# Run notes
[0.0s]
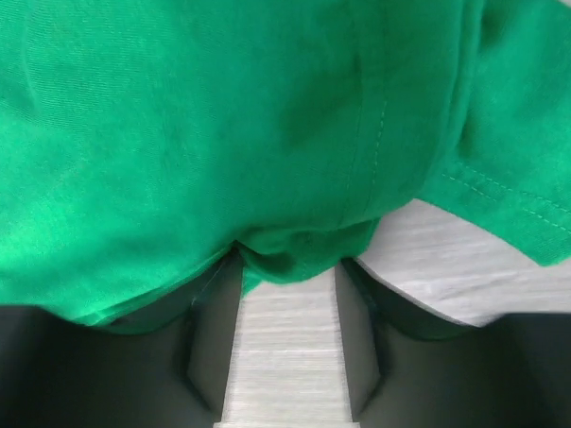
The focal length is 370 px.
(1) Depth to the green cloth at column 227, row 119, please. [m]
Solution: 0.122 metres
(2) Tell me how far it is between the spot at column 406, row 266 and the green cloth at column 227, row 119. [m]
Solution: 0.088 metres
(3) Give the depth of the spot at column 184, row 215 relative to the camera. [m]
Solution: 0.143 metres
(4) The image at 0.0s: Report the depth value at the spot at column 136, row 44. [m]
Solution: 0.118 metres
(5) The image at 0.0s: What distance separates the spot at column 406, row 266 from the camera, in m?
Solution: 0.146 metres
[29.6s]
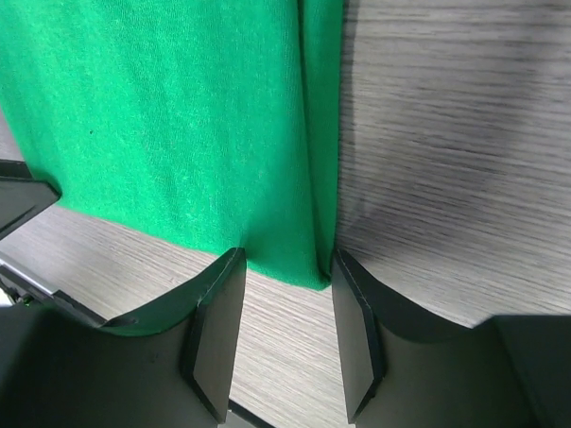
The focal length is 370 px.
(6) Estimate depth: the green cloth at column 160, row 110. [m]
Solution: 0.144 metres
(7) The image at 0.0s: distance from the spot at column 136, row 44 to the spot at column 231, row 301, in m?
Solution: 0.087 metres
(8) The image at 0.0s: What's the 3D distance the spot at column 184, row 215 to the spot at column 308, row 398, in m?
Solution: 0.134 metres
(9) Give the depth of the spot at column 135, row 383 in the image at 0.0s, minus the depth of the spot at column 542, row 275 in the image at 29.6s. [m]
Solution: -0.054 metres
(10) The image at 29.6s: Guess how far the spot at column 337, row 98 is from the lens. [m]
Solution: 0.113 metres
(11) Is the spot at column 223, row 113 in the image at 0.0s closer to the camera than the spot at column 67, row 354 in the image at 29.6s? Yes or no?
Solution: no
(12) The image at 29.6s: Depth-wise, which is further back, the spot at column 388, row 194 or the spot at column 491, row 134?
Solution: the spot at column 388, row 194
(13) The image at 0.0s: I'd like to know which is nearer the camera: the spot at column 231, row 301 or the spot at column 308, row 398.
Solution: the spot at column 231, row 301
